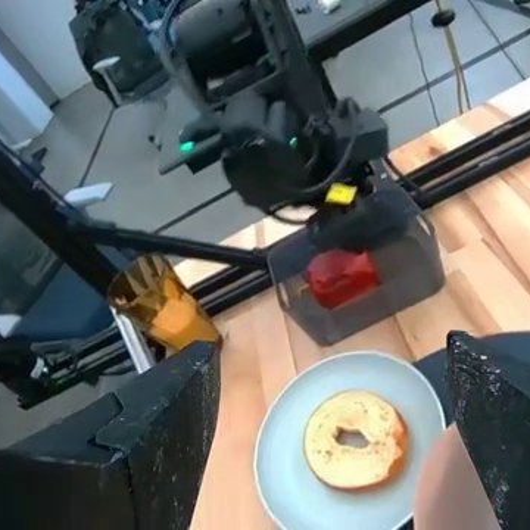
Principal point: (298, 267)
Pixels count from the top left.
x, y, z in cm of the bagel-like bread relative to the camera (x right, y down, z forward)?
(5.4, 18.4, 43.5)
